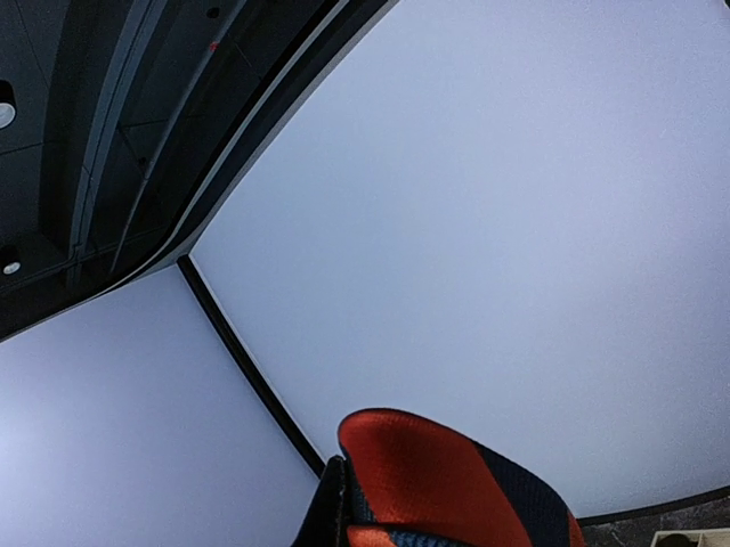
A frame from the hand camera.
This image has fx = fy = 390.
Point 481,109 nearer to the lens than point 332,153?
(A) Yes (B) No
(A) Yes

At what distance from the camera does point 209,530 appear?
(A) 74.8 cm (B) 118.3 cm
(A) 74.8 cm

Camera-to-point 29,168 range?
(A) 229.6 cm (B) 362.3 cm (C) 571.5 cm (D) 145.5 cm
(A) 229.6 cm

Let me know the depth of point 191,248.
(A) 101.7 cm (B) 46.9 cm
(A) 101.7 cm

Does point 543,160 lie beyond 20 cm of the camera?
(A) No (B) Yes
(B) Yes

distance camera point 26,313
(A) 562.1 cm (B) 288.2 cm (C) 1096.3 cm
(B) 288.2 cm

